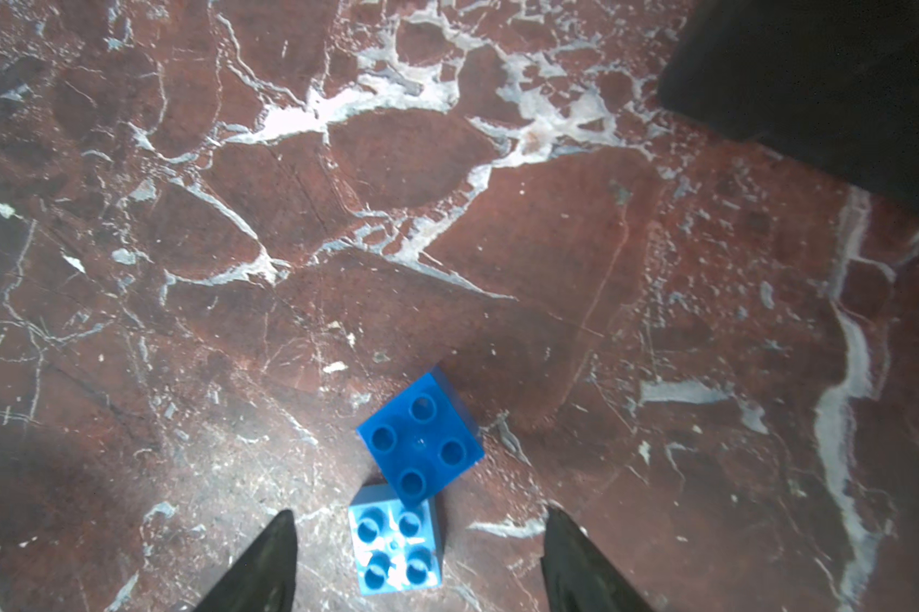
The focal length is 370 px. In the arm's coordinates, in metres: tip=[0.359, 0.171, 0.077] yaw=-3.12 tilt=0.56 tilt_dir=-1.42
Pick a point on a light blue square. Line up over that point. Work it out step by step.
Light blue square: pixel (394, 544)
Where the gripper would land: (427, 489)
Gap right in the picture ≈ -0.014 m
Gap up in the picture ≈ -0.026 m
Picture right, in the arm's axes = (cos(yaw), sin(yaw)) = (cos(-3.12), sin(-3.12)) = (-1.000, -0.022)
Picture up, in the arm's axes = (-sin(yaw), cos(yaw)) = (0.022, -1.000)
Move = gap right · picture right + gap up · picture up = -0.014 · (-1.000, -0.022) + (-0.026) · (0.022, -1.000) = (0.013, 0.026) m
New position = tip + move = (0.359, 0.171) + (0.013, 0.026) = (0.372, 0.197) m
Distance to move = √(0.013² + 0.026²) = 0.029 m
Lined up already (within 0.02 m)? 0.029 ≥ 0.02, so no
